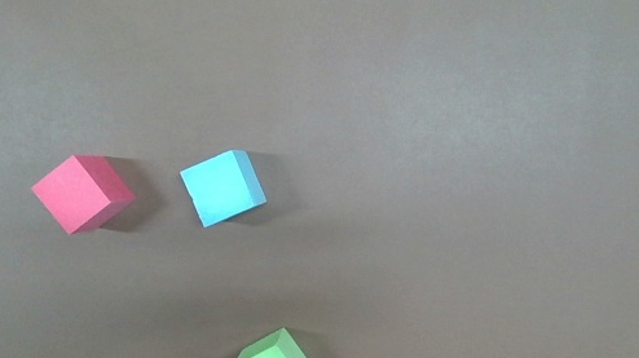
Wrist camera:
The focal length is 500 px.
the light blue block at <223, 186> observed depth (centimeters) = 50.1
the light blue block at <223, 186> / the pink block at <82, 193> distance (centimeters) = 14.5
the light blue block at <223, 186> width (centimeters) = 6.8
